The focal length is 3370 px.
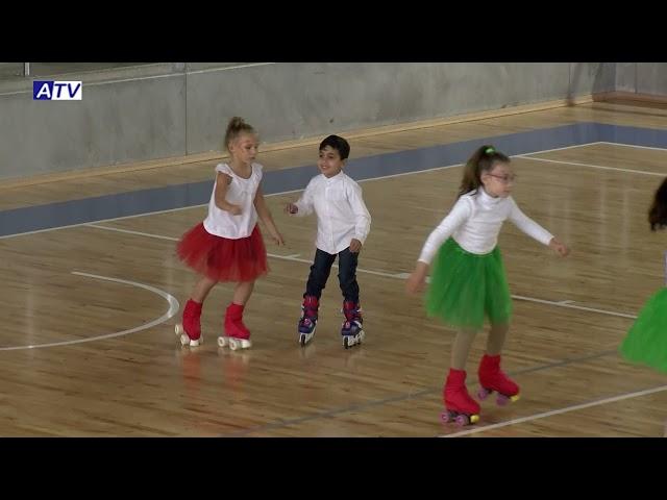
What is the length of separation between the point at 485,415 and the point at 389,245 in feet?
26.5

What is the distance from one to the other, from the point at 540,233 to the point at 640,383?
164 centimetres

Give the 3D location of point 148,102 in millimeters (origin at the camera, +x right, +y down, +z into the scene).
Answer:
(-1655, -1319, 30172)

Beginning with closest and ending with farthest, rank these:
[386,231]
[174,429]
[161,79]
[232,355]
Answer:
[174,429] → [232,355] → [386,231] → [161,79]

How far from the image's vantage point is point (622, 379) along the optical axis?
1719 cm

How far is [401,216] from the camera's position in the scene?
85.2 feet

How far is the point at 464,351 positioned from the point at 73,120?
13884mm

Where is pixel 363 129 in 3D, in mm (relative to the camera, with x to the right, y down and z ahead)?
(301, -1219, 34156)

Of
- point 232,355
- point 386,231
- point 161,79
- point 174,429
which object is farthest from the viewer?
point 161,79

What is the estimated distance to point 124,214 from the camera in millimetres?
25875

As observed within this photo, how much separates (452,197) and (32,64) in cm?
390

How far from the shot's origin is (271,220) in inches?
728

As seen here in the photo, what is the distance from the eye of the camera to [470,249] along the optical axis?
15.6 metres

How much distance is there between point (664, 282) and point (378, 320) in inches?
99.5

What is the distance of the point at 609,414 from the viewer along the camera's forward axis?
52.1 feet

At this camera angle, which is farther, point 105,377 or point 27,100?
point 27,100

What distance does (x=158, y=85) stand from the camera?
3030cm

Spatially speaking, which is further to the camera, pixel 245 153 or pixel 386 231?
pixel 386 231

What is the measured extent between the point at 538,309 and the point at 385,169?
395 inches

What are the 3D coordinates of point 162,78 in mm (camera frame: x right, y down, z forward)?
(-1539, -1539, 30266)

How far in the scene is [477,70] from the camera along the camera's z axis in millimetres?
36187

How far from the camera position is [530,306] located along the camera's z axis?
20.4 m

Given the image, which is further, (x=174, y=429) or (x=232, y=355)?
(x=232, y=355)
